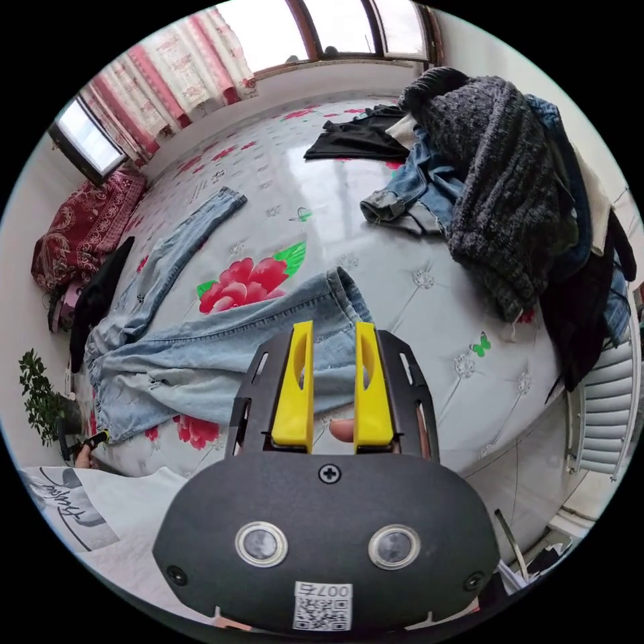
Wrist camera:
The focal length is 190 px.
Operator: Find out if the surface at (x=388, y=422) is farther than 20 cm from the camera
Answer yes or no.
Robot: no
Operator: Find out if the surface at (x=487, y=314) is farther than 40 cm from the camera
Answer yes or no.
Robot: no
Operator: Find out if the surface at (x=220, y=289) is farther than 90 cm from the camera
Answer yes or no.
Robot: no
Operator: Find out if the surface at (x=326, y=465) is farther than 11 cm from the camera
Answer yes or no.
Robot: no
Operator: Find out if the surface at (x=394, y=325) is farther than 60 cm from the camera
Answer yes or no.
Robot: no
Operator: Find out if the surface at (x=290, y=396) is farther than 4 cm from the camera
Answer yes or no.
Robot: yes
